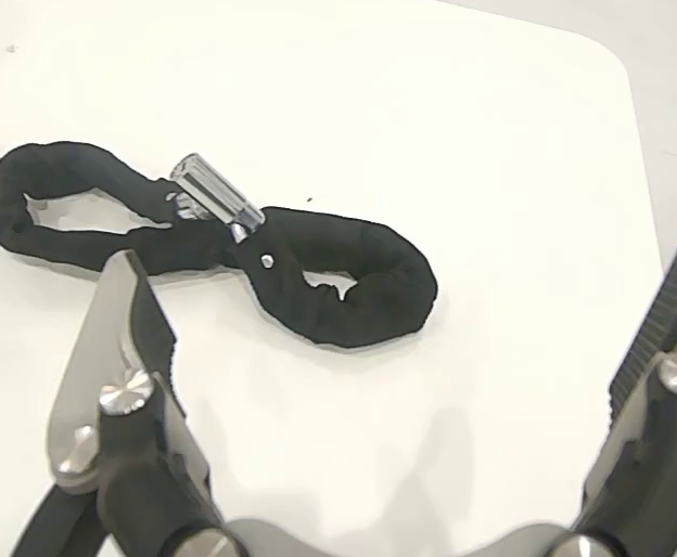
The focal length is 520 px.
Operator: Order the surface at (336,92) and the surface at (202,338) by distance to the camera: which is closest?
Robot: The surface at (202,338)
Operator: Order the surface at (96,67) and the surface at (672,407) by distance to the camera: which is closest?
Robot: The surface at (672,407)
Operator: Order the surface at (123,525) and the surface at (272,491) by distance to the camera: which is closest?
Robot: The surface at (123,525)
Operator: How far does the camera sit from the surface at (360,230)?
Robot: About 0.286 meters
